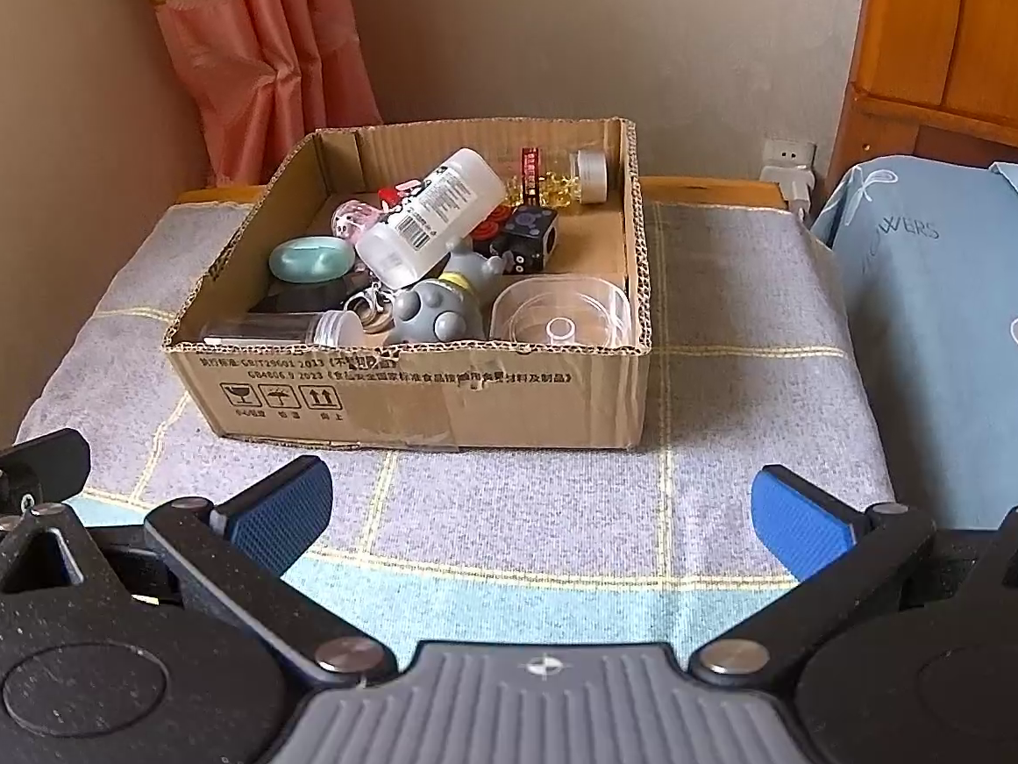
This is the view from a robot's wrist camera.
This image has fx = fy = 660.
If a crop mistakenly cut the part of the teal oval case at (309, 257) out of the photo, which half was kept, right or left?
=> Right.
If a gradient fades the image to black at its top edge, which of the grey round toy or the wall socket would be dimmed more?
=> The wall socket.
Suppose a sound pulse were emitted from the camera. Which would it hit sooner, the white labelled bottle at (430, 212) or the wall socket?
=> The white labelled bottle.
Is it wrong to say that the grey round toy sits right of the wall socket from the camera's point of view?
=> Yes.
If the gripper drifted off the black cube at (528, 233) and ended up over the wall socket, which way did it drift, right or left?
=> Right.
